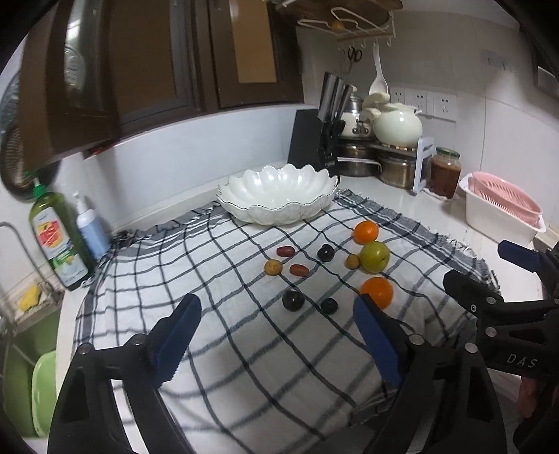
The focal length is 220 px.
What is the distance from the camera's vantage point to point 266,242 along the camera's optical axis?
407 millimetres

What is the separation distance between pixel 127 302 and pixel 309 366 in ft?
1.020

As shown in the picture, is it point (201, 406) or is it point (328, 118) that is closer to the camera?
point (201, 406)

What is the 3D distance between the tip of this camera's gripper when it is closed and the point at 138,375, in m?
0.094

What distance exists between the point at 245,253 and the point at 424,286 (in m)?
0.309

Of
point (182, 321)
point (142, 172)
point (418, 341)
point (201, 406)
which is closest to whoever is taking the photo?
point (418, 341)

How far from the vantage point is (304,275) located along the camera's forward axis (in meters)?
0.321

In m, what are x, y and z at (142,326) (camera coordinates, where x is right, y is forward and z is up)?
(-0.201, 0.256, -0.132)

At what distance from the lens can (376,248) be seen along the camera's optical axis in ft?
0.960

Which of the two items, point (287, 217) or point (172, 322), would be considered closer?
point (172, 322)

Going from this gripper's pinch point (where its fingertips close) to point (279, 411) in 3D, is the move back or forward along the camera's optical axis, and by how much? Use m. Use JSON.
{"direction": "forward", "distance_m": 0.030}

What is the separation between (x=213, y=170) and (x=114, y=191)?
0.938ft

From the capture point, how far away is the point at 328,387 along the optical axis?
0.583ft

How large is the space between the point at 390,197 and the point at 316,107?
446 mm

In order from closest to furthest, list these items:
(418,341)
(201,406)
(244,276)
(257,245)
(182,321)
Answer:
(418,341)
(182,321)
(201,406)
(244,276)
(257,245)

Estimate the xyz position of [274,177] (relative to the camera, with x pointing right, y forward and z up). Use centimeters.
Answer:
(-0.9, 59.8, 17.2)

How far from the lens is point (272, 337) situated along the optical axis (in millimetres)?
238

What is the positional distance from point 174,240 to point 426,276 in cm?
50.2

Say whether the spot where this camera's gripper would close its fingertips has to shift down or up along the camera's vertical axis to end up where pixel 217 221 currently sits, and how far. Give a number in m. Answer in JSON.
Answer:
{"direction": "up", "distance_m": 0.074}

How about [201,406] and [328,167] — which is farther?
[328,167]

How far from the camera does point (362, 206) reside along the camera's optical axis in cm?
49.5

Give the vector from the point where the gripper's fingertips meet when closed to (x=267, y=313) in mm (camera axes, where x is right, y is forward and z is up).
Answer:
(-13, 140, -65)

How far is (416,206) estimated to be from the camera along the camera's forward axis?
0.478 m

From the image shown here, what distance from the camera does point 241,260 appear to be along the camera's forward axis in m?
0.369

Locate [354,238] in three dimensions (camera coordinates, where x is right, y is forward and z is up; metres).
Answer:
(0.145, 0.389, -0.001)

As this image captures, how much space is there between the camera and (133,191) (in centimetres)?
44.9

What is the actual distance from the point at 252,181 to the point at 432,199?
1.757ft
